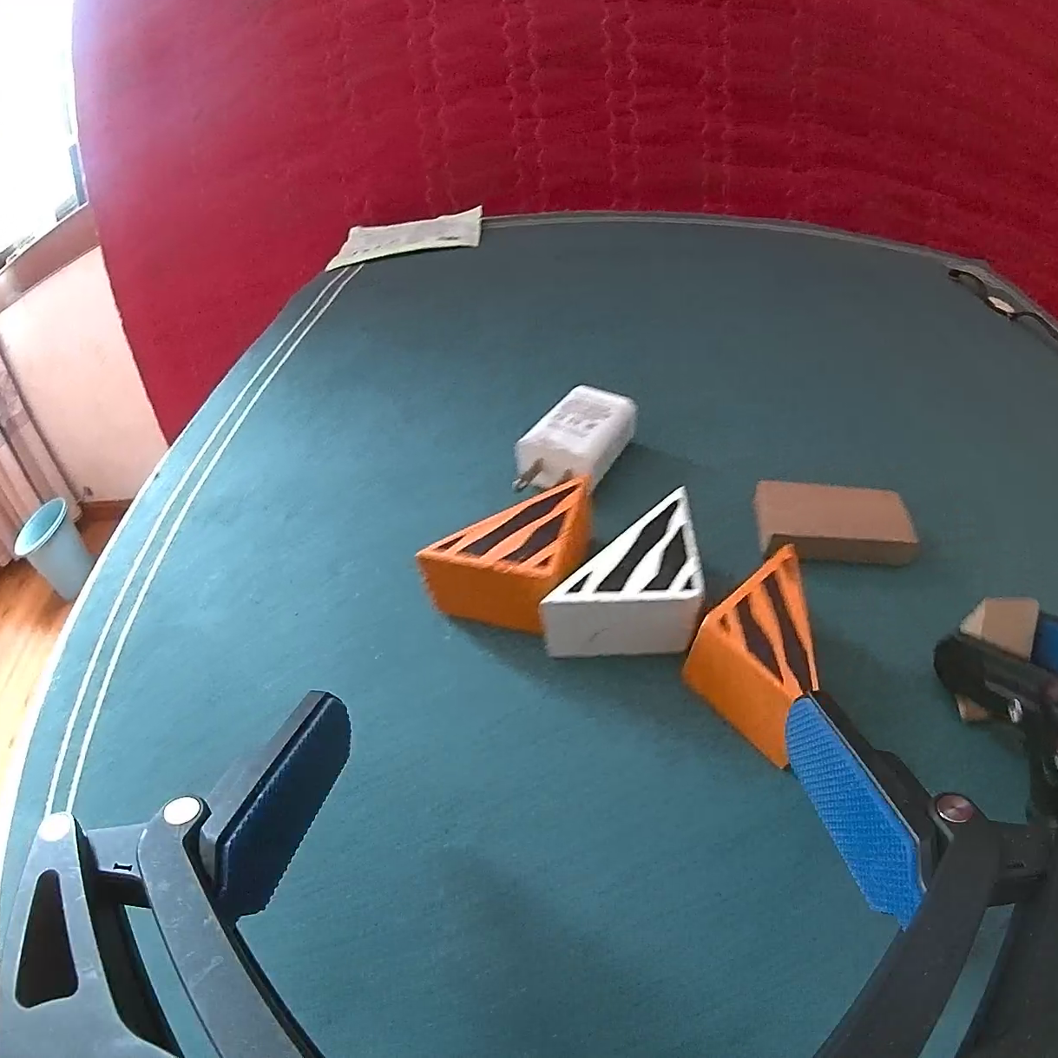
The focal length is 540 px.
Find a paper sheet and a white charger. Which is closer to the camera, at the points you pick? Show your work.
Paper sheet: at (408, 239), depth ≈ 42.7 cm
White charger: at (577, 438), depth ≈ 18.9 cm
Depths: 18.9 < 42.7
Closer to the camera: white charger
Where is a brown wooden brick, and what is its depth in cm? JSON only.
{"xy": [833, 525], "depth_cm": 16.9}
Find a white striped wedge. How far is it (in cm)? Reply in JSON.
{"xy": [624, 588], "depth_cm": 13.5}
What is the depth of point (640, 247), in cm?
39.3
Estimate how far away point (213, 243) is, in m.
0.48
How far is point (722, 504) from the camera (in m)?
0.20
